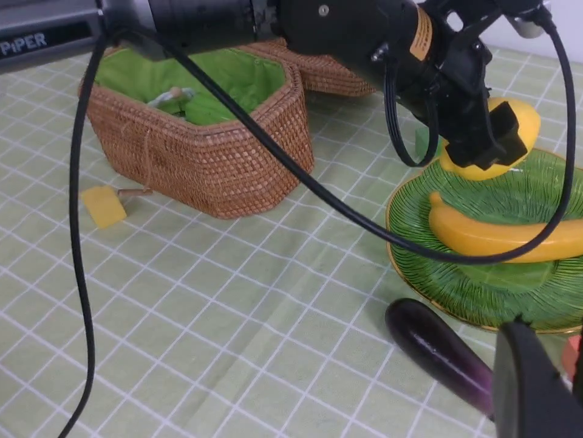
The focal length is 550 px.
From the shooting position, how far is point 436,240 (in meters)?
0.58

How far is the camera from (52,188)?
2.500 ft

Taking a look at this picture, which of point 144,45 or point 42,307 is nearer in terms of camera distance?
point 144,45

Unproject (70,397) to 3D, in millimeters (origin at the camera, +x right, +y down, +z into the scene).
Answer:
(-205, 166, 532)

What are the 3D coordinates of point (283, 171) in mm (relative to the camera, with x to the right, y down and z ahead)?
(-9, -56, 648)

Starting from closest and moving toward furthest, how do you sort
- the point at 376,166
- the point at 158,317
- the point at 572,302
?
1. the point at 572,302
2. the point at 158,317
3. the point at 376,166

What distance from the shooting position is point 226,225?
0.66 meters

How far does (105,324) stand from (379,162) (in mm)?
372

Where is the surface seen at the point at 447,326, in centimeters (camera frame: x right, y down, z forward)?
(13.8, 9.6, 47.8)

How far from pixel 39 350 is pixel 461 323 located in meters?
0.42

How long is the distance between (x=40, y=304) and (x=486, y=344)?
464 mm

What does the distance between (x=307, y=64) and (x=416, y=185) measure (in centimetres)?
20.8

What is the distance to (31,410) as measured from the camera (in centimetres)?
52.9

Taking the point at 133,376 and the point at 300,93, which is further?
the point at 300,93

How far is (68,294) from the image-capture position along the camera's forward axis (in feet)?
2.04

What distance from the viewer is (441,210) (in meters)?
0.55

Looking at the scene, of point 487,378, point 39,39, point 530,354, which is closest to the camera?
point 530,354

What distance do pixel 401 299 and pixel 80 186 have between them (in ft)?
1.52

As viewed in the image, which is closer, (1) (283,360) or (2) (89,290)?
(1) (283,360)

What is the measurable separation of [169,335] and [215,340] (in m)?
0.05

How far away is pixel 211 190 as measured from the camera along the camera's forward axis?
0.62 metres

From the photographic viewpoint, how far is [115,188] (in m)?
0.73

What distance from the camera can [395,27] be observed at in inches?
12.65
